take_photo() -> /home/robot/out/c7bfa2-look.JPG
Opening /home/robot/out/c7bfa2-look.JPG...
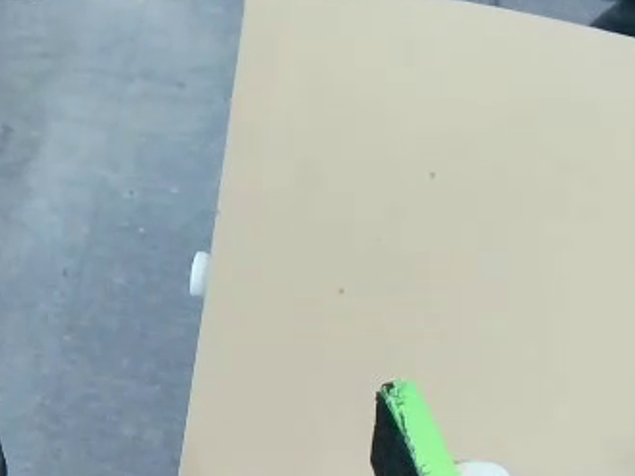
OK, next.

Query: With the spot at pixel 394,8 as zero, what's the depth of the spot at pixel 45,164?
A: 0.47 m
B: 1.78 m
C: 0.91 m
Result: C: 0.91 m
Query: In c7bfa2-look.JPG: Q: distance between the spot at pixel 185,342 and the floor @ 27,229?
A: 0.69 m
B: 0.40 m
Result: B: 0.40 m
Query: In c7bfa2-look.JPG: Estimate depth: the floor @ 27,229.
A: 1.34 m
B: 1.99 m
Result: A: 1.34 m
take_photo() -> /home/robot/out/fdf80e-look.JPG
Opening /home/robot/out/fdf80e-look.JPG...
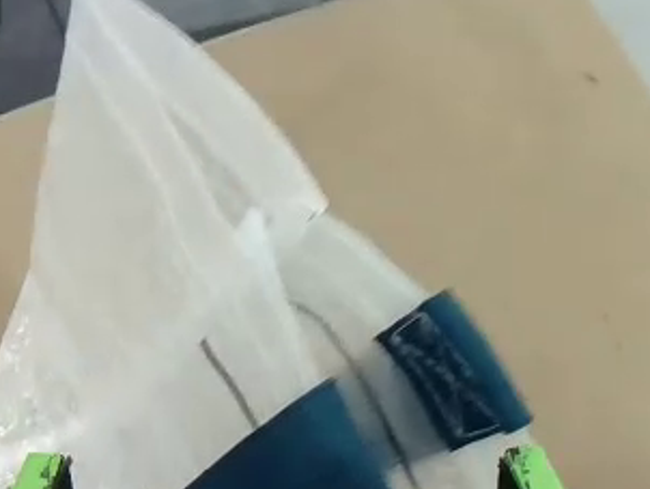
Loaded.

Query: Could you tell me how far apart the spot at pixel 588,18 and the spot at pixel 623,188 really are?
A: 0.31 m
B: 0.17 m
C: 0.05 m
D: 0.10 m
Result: B: 0.17 m
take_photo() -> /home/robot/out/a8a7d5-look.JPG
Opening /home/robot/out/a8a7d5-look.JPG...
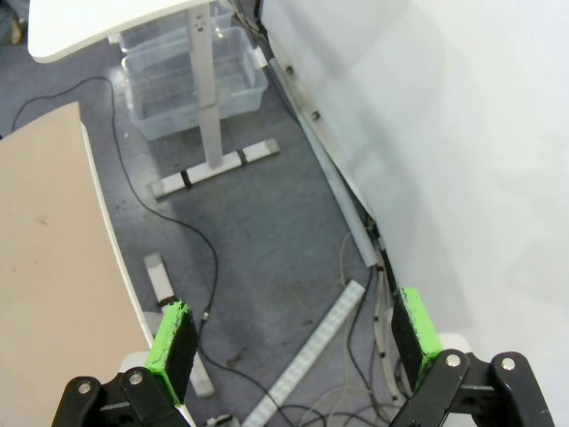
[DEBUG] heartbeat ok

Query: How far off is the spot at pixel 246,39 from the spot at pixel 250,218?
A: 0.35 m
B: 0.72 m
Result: B: 0.72 m
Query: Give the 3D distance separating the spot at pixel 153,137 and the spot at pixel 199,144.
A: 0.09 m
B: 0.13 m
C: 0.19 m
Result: C: 0.19 m
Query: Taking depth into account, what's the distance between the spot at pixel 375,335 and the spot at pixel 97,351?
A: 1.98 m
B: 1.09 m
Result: B: 1.09 m
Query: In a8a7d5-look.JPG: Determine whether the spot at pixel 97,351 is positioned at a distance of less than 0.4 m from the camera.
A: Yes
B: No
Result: A: Yes
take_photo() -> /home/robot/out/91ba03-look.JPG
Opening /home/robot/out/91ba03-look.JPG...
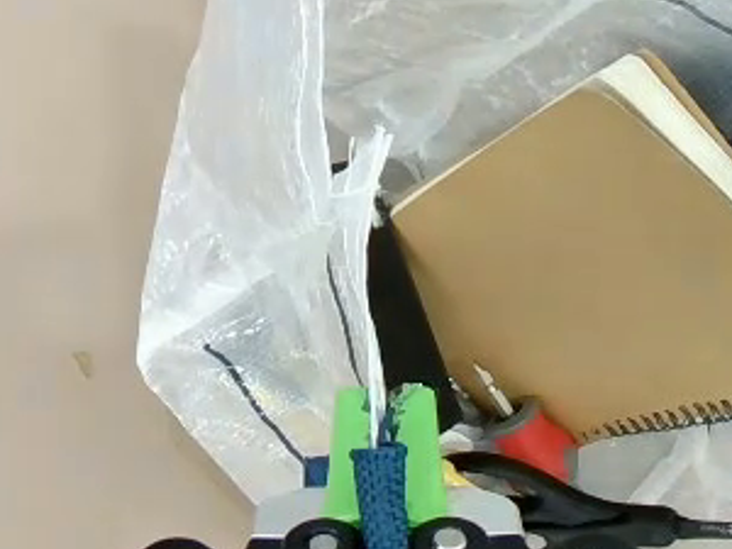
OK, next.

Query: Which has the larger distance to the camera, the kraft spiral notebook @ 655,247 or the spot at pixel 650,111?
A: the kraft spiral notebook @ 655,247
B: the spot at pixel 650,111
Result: A: the kraft spiral notebook @ 655,247
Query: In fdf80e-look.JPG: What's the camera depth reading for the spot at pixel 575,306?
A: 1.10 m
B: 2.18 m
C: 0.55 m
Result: C: 0.55 m
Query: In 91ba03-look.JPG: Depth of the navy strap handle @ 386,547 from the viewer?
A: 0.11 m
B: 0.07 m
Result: A: 0.11 m
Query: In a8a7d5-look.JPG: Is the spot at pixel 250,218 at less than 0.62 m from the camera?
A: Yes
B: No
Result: B: No
